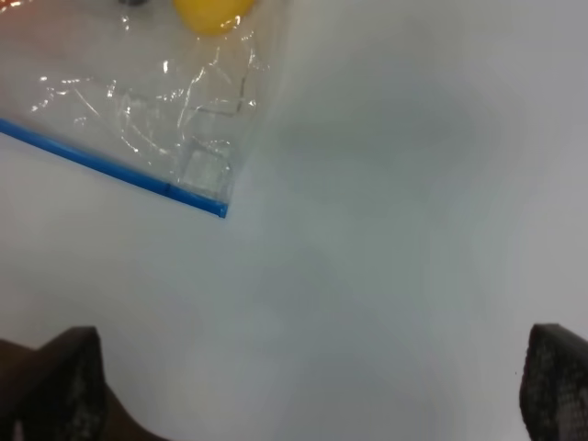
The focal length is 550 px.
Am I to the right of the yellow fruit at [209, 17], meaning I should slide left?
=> yes
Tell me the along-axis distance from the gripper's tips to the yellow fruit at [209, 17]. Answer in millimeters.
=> 351 mm
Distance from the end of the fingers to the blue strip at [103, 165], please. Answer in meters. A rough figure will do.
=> 0.32 m
